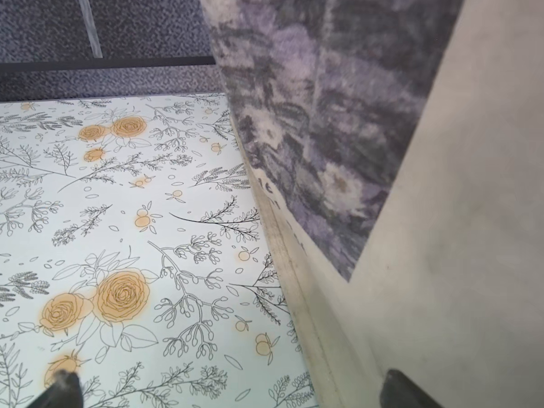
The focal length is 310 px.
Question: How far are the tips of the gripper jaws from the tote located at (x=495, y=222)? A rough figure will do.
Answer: 0.08 metres

